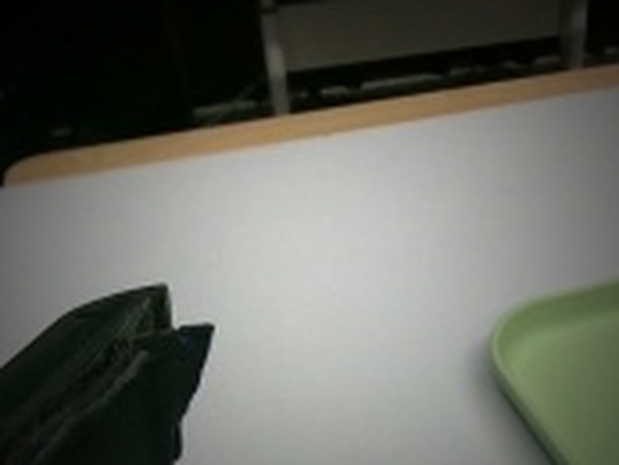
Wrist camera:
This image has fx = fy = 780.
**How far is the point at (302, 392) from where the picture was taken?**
About 28.7 cm

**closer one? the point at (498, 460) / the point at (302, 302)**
The point at (498, 460)

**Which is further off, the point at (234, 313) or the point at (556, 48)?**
The point at (556, 48)

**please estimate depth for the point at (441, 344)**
About 30.1 cm

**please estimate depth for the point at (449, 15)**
About 184.4 cm

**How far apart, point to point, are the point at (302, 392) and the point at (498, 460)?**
About 7.9 cm

